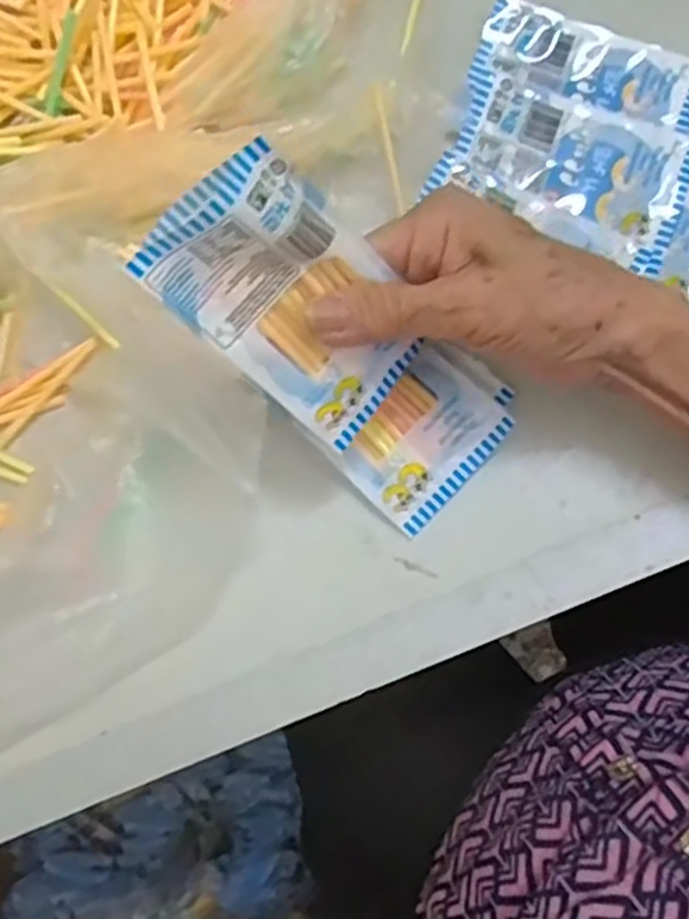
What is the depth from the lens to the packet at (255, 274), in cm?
29.2
